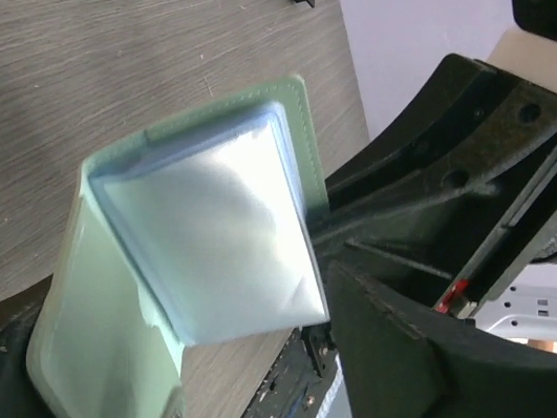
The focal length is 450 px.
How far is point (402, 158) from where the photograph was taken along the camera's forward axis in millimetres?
200

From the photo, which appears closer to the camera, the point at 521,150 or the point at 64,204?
the point at 521,150

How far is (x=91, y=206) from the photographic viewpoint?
0.136 meters

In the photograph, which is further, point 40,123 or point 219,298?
point 40,123

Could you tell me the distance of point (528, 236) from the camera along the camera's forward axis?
0.633 feet

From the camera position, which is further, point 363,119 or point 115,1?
point 363,119

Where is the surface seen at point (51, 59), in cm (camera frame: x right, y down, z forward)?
(-13.3, -8.8, 25.1)

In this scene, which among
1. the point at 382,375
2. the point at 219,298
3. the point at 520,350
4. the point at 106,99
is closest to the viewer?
the point at 520,350

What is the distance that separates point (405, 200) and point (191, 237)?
8.2 cm

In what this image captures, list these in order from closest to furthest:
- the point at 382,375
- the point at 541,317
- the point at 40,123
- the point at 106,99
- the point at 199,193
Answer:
the point at 382,375 < the point at 199,193 < the point at 40,123 < the point at 106,99 < the point at 541,317

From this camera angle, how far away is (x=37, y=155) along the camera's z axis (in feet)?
0.786

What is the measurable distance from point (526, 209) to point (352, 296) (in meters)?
0.104

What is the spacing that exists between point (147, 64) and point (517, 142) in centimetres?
24.8

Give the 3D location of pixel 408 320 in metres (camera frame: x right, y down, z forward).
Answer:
(0.026, 0.022, 0.095)

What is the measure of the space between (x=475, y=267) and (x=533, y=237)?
2.4 cm

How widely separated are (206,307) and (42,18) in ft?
0.649

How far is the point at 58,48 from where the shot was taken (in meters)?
0.256

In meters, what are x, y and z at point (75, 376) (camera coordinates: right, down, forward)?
(-0.048, 0.039, 0.100)

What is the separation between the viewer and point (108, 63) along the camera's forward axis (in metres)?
0.289

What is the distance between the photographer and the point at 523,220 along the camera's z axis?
19.5cm

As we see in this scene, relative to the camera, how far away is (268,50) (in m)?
0.478

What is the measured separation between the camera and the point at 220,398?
372 mm

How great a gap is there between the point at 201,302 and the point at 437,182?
0.332ft
